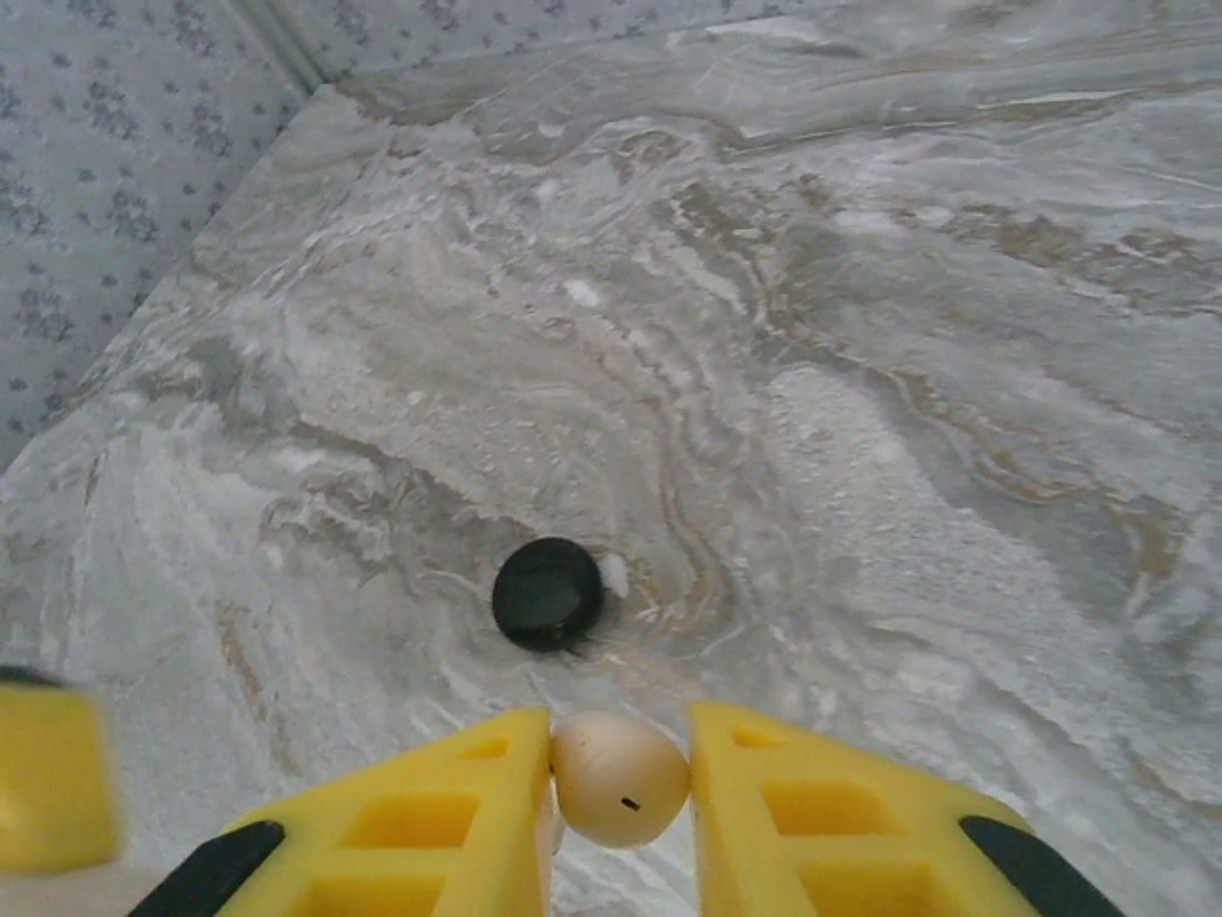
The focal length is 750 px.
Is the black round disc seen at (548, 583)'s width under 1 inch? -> no
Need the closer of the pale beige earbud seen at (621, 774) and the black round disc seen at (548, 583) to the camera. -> pale beige earbud
